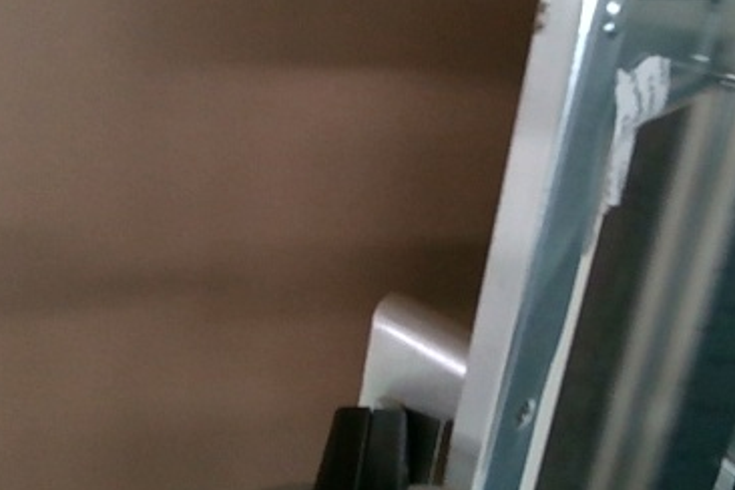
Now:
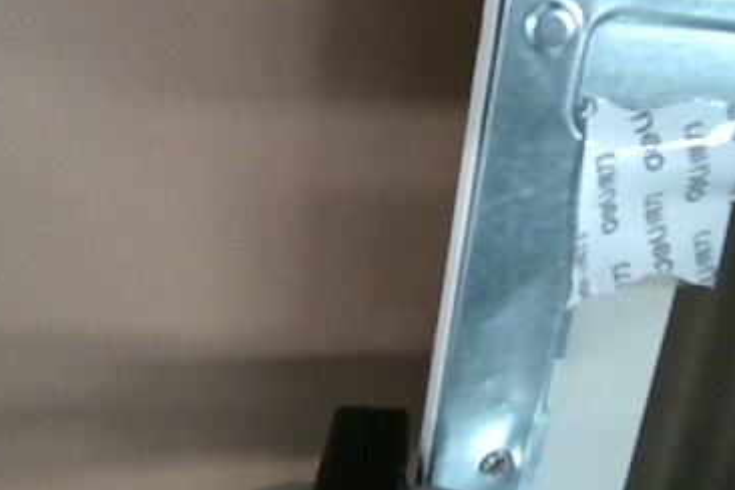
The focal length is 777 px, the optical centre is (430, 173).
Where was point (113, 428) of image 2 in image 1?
[9, 219]
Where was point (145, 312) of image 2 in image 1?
[31, 134]
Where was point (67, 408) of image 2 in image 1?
out of view
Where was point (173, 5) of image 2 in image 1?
out of view
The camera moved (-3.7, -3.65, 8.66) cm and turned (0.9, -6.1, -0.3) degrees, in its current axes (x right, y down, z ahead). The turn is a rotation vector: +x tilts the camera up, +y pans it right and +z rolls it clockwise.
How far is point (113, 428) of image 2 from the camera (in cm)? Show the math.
In image 1: (9, 219)
Lens distortion: small
Corrected for the turn = (9, 219) rotated by (-0.9, 6.1, 0.3) degrees = (110, 227)
Shift in y = 227 − 428 = -201 px
Pixels from centre = 227 − 173 = 54 px
Depth = (focal length × move down − pixels from centre × move ahead) ÷ shift = (777 × (-3.65) − 54 × 8.66) ÷ (-201) = (-2836.05 − 467.64) ÷ (-201) = -3303.69 ÷ (-201) = 16.4 cm
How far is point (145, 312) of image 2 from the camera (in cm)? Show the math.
In image 1: (31, 134)
Lens distortion: small
Corrected for the turn = (31, 134) rotated by (-0.9, 6.1, 0.3) degrees = (131, 146)
Shift in y = 146 − 312 = -166 px
Pixels from centre = 146 − 173 = -27 px
Depth = (focal length × move down − pixels from centre × move ahead) ÷ shift = (777 × (-3.65) − (-27) × 8.66) ÷ (-166) = (-2836.05 − (-233.82)) ÷ (-166) = -2602.23 ÷ (-166) = 15.7 cm
